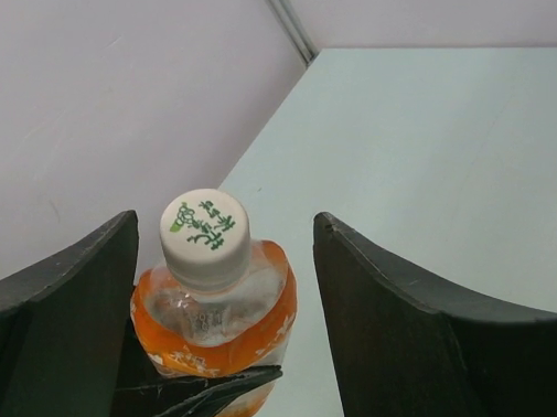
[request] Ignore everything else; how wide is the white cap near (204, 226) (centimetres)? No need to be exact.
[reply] about 3cm
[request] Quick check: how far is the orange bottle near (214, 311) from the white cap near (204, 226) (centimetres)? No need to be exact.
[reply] about 4cm
